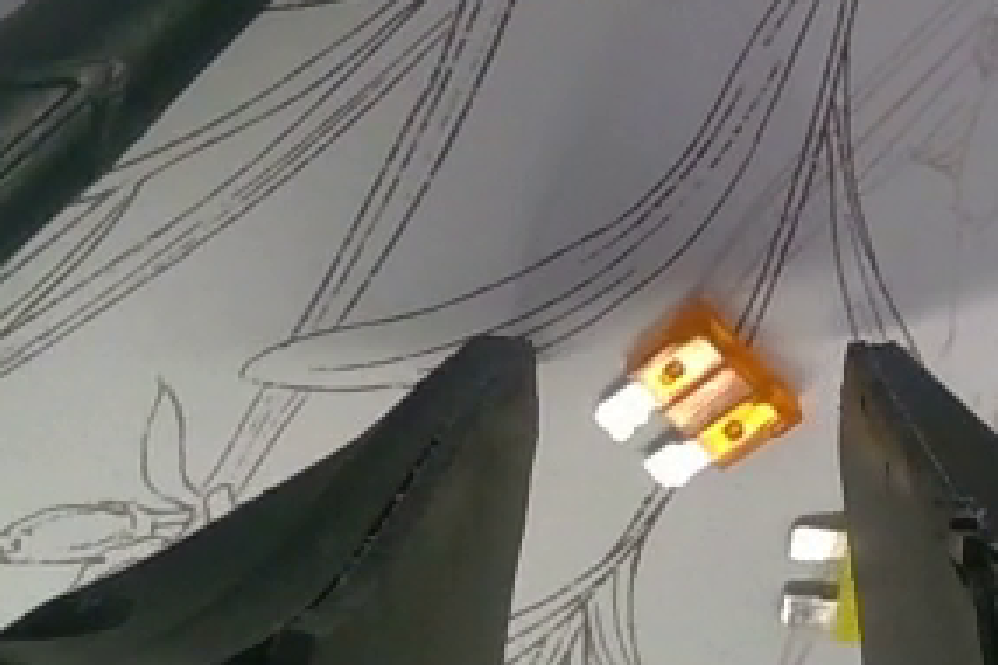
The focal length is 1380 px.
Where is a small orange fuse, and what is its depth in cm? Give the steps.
Position in the image: (702, 393)
Endpoints: (644, 459), (756, 348)
Apparent size = √((756 - 644)² + (459 - 348)²) = 158 px
Actual size ≈ 1.9 cm
Depth = focal length × actual size / apparent size = 1380 × 1.9 / 158 = 16.6 cm
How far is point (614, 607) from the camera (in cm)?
16.8
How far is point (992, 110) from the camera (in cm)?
15.2
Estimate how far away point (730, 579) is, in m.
0.169
